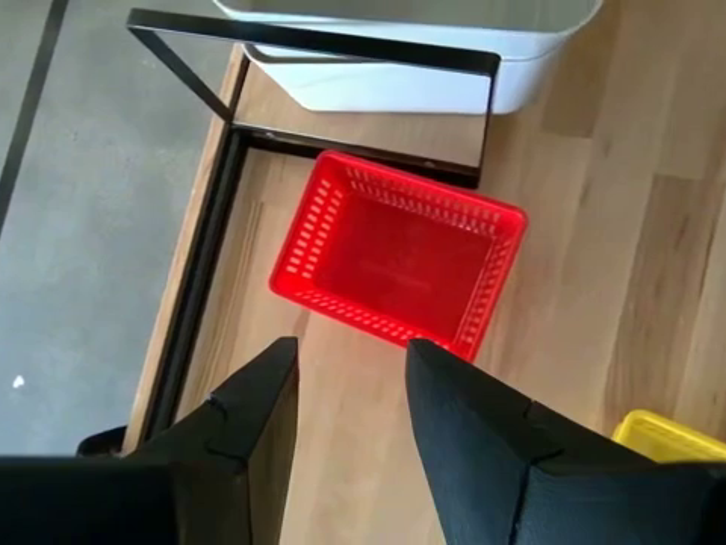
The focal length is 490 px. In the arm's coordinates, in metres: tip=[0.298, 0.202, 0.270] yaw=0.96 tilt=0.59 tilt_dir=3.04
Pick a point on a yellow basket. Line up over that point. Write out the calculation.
Yellow basket: pixel (651, 433)
Where the gripper would land: (445, 357)
Error right in the picture ≈ 0.130 m
Error up in the picture ≈ -0.050 m
Picture right, in the arm's axes = (cos(yaw), sin(yaw)) = (cos(0.96), sin(0.96)) = (0.574, 0.819)
Picture up, in the arm's axes = (-sin(yaw), cos(yaw)) = (-0.819, 0.574)
Move = error right · picture right + error up · picture up = 0.130 · (0.574, 0.819) + (-0.050) · (-0.819, 0.574) = (0.116, 0.078) m
Goal = tip + move = (0.298, 0.202) + (0.116, 0.078) = (0.414, 0.280) m
Length of the move = √(0.116² + 0.078²) = 0.140 m
Lined up already (within 0.02 m)? 0.140 ≥ 0.02, so no
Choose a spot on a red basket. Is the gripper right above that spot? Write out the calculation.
Red basket: pixel (398, 250)
Where the gripper would land: (445, 357)
Error right in the picture ≈ -0.032 m
Error up in the picture ≈ 0.085 m
Picture right, in the arm's axes = (cos(yaw), sin(yaw)) = (cos(0.96), sin(0.96)) = (0.574, 0.819)
Picture up, in the arm's axes = (-sin(yaw), cos(yaw)) = (-0.819, 0.574)
Move = error right · picture right + error up · picture up = -0.032 · (0.574, 0.819) + 0.085 · (-0.819, 0.574) = (-0.088, 0.023) m
Goal = tip + move = (0.298, 0.202) + (-0.088, 0.023) = (0.210, 0.225) m
Length of the move = √((-0.088)² + 0.023²) = 0.091 m
Lined up (within 0.02 m)? 0.091 ≥ 0.02, so no
